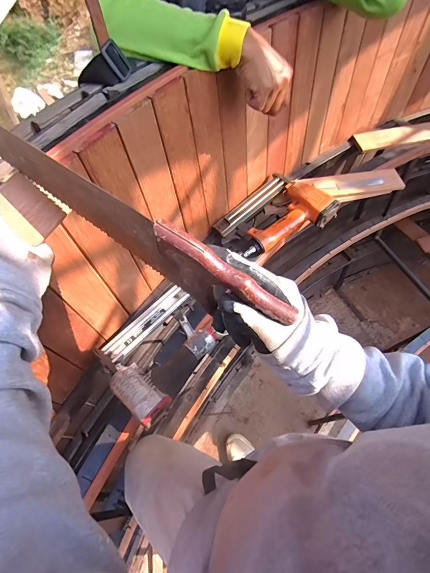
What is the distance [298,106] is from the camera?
0.687 meters

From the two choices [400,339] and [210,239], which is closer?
[210,239]

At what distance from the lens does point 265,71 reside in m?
0.461

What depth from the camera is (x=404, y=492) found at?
19.6 cm

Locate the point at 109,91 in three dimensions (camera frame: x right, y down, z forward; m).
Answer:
(-0.151, -0.280, 0.446)

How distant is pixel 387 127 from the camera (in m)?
0.944

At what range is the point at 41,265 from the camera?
0.315m

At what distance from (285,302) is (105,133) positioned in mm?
315

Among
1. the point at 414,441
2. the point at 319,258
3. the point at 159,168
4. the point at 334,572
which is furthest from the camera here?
the point at 319,258

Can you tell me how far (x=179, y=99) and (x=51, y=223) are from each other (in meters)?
0.279

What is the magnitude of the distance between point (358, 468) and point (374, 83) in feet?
3.029

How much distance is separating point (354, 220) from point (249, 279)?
1130 millimetres

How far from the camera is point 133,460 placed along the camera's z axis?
65.5cm

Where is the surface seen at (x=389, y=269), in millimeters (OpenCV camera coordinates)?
(925, -88, 1650)

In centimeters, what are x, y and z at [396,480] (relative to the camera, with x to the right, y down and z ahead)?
(12.1, 13.0, 20.8)

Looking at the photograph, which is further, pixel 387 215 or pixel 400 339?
pixel 400 339

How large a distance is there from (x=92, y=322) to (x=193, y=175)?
32.6 cm

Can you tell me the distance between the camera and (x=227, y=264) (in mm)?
300

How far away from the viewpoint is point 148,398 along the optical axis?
1.677 feet

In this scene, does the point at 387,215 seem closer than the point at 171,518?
No

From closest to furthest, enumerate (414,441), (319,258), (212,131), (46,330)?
1. (414,441)
2. (46,330)
3. (212,131)
4. (319,258)

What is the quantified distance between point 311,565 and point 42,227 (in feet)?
1.238

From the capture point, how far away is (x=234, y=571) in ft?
0.750
